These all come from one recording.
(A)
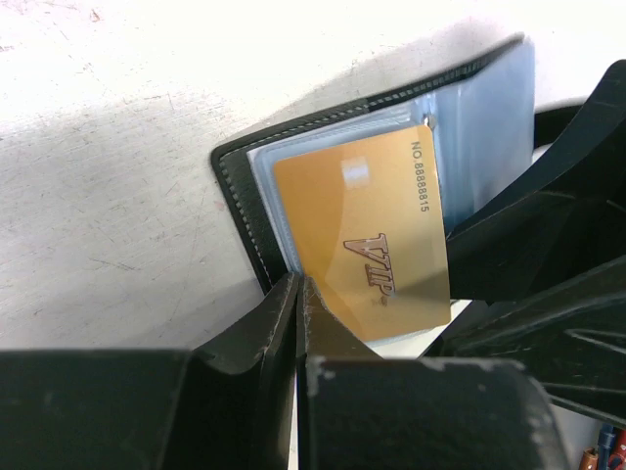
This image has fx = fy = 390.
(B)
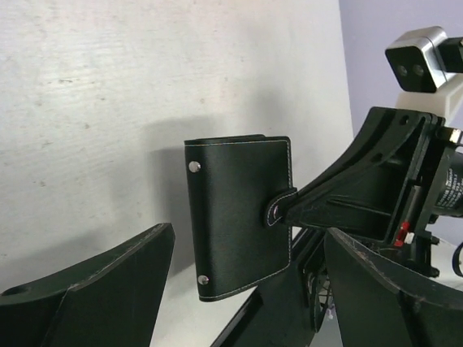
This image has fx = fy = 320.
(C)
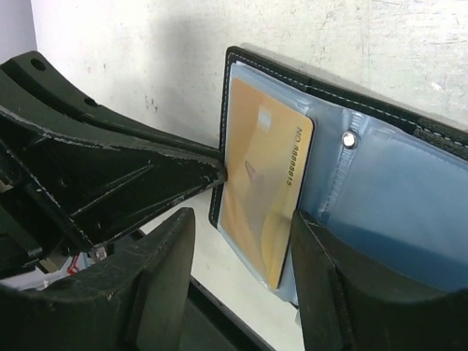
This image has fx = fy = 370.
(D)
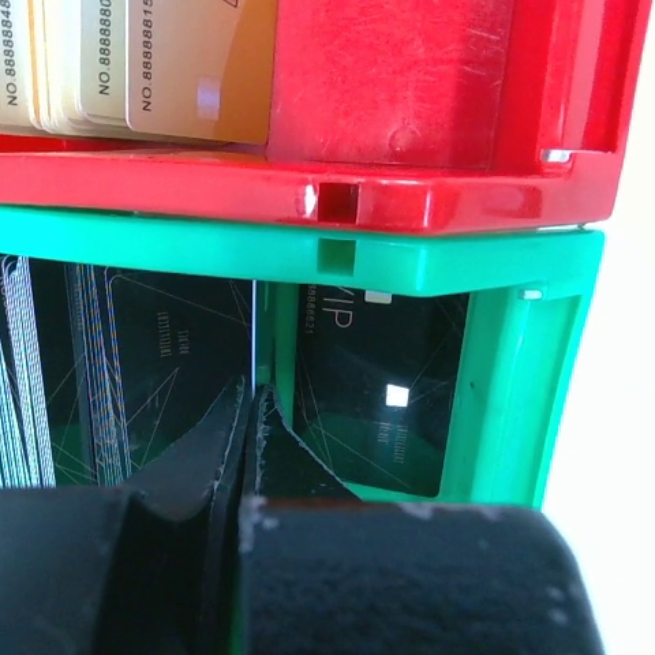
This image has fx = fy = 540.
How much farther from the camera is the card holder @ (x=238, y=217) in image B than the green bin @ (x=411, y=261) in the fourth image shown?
12 cm
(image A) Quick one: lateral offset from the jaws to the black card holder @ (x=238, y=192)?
Left: 2 cm
